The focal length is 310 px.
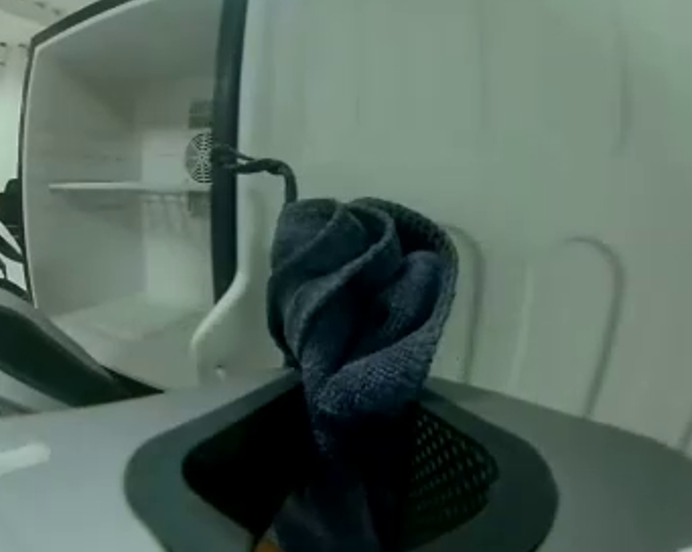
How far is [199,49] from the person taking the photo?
1.043 feet

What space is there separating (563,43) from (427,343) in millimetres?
133

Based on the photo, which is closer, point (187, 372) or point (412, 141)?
point (412, 141)

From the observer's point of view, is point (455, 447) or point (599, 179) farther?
point (599, 179)

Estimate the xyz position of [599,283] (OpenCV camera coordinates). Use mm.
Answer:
(108, 7, 110)

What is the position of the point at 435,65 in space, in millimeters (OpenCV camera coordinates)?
(41, -93, 114)

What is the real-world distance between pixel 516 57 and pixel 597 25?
0.041 metres

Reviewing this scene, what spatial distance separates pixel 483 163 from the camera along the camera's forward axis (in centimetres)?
11.8

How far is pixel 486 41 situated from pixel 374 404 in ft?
0.482

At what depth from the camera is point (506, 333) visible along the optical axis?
13.2 cm

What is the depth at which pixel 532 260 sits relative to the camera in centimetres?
12.0

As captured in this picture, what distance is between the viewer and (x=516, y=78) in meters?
0.102

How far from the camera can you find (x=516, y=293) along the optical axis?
0.126 metres

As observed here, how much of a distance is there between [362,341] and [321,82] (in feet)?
0.411

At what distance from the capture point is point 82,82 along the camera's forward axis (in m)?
0.326

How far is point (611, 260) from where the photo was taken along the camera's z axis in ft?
0.347

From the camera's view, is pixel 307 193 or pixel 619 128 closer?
pixel 619 128

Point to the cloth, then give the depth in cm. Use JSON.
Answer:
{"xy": [354, 299], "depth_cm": 9.3}
